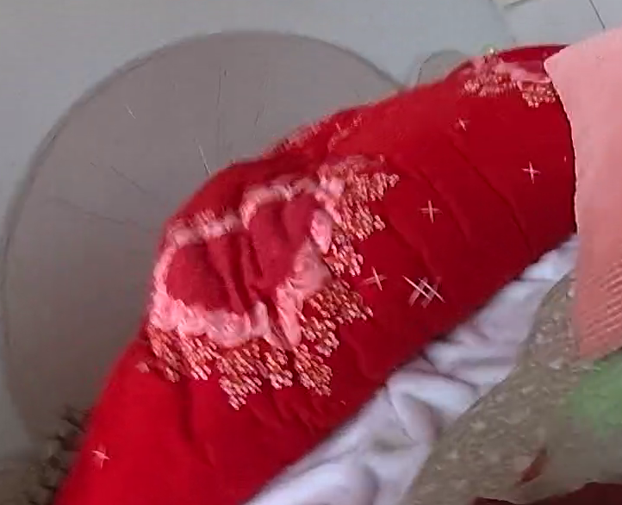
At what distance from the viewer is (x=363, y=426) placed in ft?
1.627

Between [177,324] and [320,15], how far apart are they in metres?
1.430

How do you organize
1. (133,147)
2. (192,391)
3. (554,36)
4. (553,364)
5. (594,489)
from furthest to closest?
(554,36) → (133,147) → (192,391) → (553,364) → (594,489)

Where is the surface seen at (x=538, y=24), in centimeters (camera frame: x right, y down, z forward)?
(83.7, -100.5, 194.0)

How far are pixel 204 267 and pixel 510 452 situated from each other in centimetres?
37.9

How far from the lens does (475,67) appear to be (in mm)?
736

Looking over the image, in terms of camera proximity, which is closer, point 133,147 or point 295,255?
point 295,255

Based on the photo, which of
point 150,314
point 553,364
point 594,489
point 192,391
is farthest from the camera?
point 150,314

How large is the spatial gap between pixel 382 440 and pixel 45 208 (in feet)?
3.915

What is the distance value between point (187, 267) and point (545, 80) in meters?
0.472

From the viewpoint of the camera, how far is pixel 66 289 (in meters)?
1.315

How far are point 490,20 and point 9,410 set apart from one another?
7.133 ft

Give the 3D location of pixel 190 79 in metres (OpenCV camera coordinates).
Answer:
(-0.367, -0.513, 1.478)

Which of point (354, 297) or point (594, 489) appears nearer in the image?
point (594, 489)

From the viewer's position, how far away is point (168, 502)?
459 mm

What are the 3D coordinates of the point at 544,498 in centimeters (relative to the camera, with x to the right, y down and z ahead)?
(14.8, 15.7, 29.2)

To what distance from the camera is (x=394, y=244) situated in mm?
503

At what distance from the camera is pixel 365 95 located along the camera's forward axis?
1727 mm

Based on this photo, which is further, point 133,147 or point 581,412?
point 133,147

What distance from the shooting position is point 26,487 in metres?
1.025

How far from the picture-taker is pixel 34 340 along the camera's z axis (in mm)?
1268

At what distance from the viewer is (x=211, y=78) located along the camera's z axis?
4.943 feet

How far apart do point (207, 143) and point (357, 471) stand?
1.223 m
